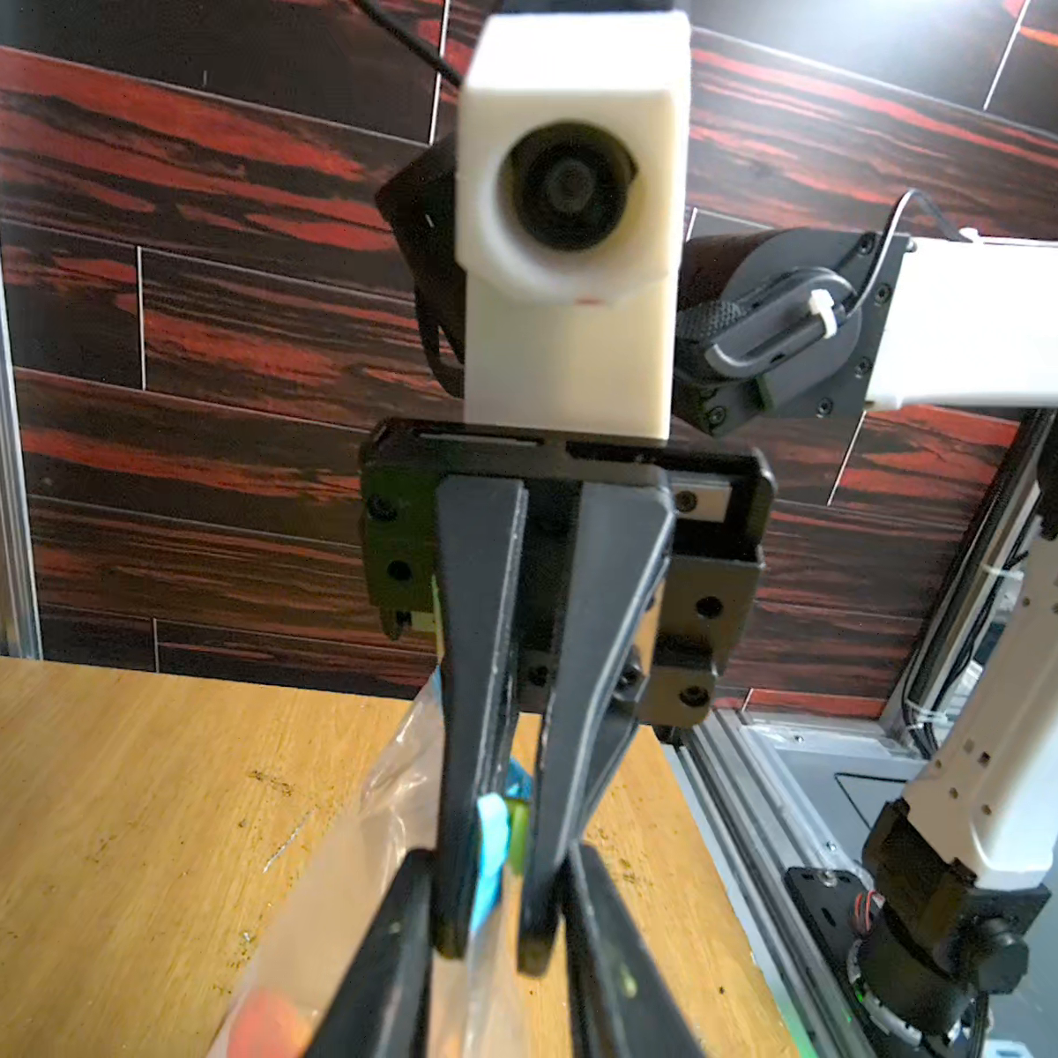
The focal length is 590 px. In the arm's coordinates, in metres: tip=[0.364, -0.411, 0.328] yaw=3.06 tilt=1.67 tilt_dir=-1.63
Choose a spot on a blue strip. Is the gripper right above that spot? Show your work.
Blue strip: at (488, 853)
Spot straight below the gripper: (488, 870)
Gap right in the image ≈ 0.000 m
Gap up in the image ≈ 0.002 m
Image right, in the arm's axes = (cos(yaw), sin(yaw)) = (cos(3.06), sin(3.06)) = (-0.997, 0.082)
Image up, in the arm's axes = (-sin(yaw), cos(yaw)) = (-0.082, -0.997)
Move = gap right × image right + gap up × image up = 0.000 × (-0.997, 0.082) + 0.002 × (-0.082, -0.997) = (0.000, -0.002) m
Goal = tip + move = (0.364, -0.411) + (0.000, -0.002) = (0.364, -0.413) m
Distance to move = √(0.000² + (-0.002)²) = 0.002 m
Lined up (within 0.02 m)? 0.002 < 0.02, so yes
